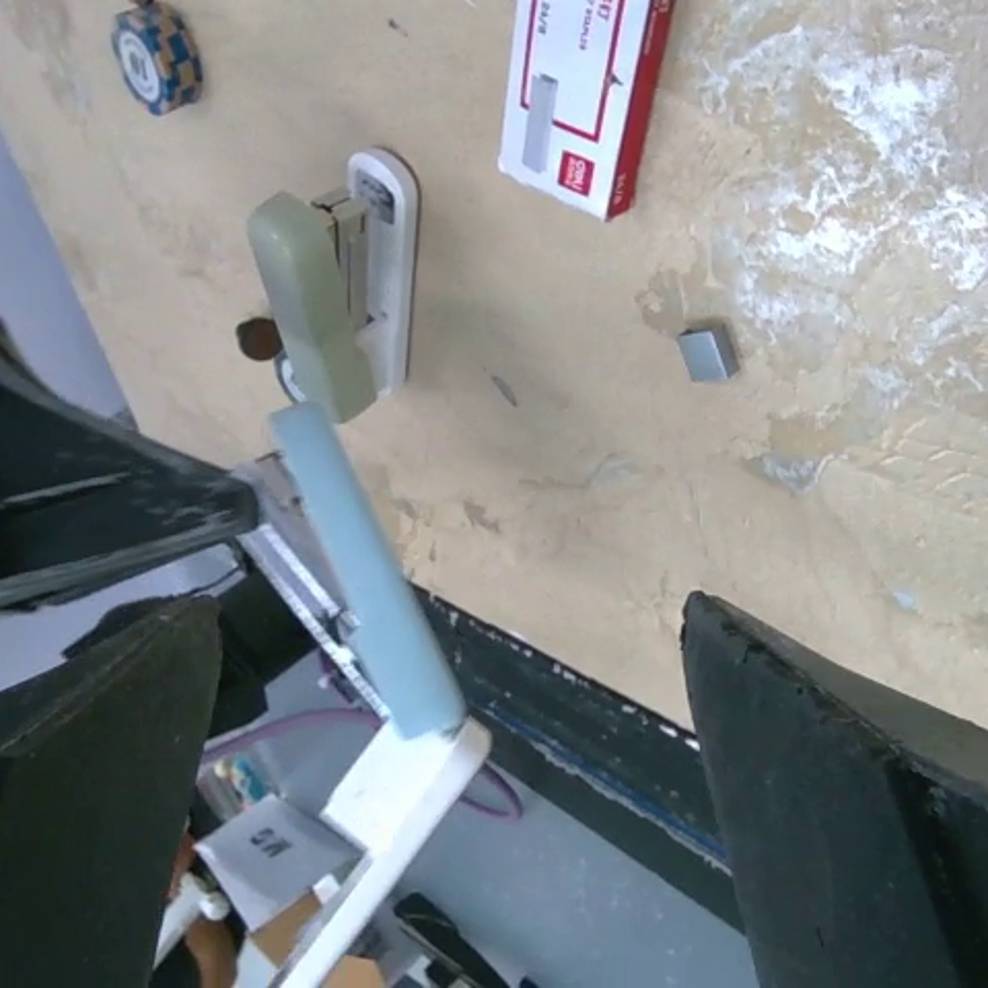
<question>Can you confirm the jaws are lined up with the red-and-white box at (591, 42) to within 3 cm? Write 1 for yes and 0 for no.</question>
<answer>0</answer>
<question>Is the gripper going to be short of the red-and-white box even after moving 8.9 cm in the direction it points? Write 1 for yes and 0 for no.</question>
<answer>1</answer>
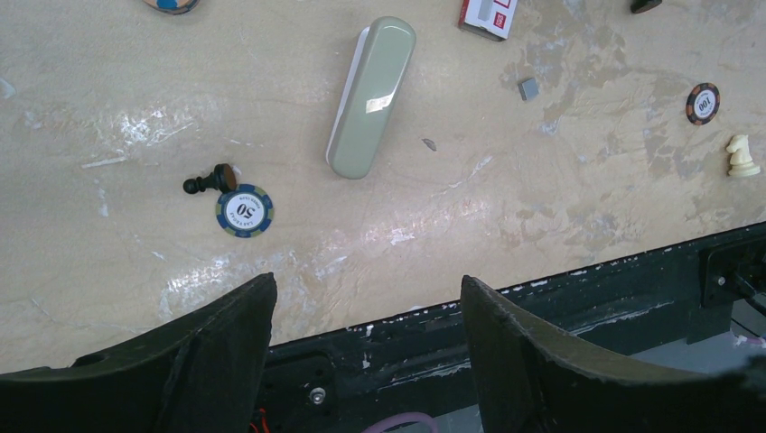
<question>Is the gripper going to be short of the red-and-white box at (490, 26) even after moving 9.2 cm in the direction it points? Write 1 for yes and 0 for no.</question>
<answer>1</answer>
